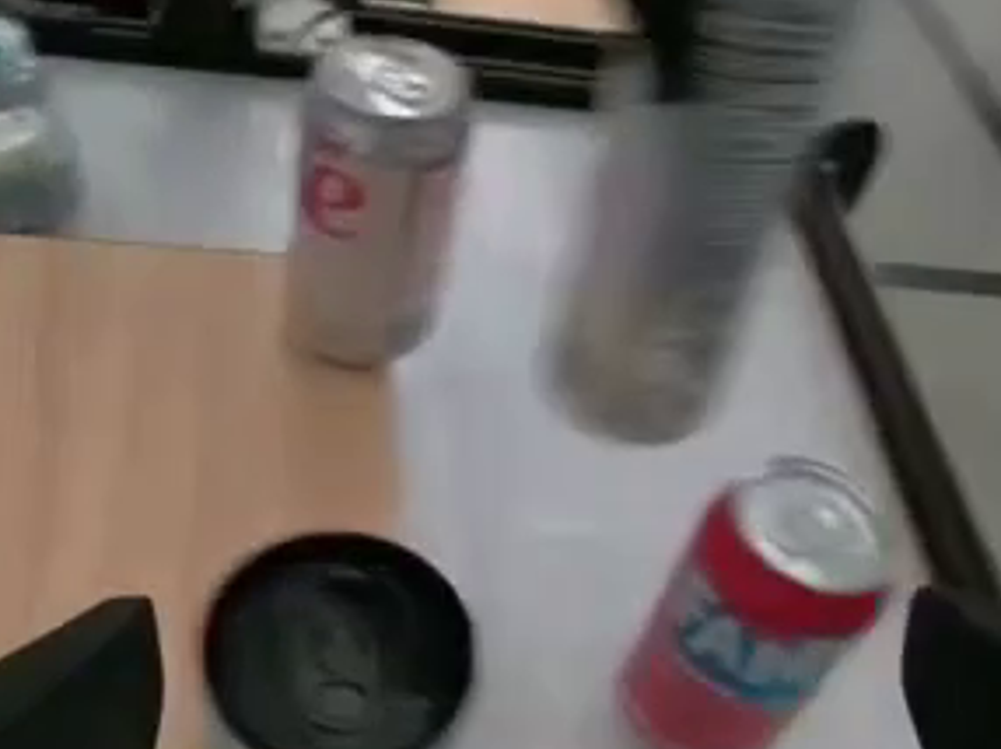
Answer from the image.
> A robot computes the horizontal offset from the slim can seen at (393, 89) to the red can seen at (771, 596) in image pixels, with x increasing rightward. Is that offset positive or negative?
Positive
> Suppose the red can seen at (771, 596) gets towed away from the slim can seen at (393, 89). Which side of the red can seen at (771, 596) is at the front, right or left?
Right
